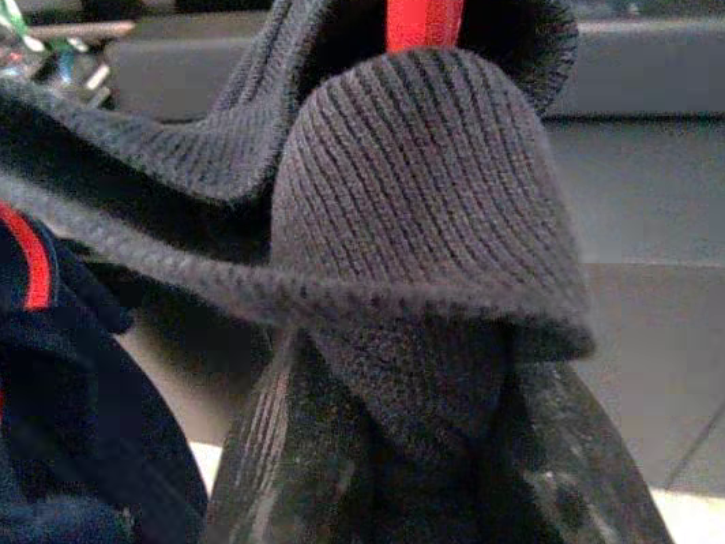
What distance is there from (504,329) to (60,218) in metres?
0.05

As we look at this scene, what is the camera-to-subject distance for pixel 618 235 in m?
0.36

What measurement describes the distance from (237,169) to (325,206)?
1.5 centimetres

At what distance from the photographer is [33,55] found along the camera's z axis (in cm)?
65.1

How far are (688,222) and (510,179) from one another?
0.37 meters

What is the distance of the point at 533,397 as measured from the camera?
0.200 feet

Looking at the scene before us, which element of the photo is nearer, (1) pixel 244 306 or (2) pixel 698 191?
(1) pixel 244 306

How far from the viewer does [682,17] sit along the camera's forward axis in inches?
15.48

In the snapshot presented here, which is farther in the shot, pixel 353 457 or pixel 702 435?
pixel 702 435

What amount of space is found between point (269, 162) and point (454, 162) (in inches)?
0.88

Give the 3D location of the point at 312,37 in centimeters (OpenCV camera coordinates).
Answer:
(-0.6, -2.9, 6.6)

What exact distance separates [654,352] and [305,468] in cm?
42.2

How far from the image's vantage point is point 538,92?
0.223 feet

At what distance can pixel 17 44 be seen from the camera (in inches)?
26.38

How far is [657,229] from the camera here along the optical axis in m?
0.36

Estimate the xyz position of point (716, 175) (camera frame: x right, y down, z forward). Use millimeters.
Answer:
(258, -70, 392)

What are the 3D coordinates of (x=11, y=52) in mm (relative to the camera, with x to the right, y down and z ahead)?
(-423, -265, 653)

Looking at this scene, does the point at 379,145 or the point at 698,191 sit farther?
the point at 698,191

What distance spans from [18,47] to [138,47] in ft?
0.90

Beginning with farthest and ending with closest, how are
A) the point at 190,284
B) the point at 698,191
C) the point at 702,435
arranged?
1. the point at 702,435
2. the point at 698,191
3. the point at 190,284

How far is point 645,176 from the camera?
0.40 meters

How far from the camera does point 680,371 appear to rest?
0.42m

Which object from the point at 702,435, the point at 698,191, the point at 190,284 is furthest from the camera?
the point at 702,435
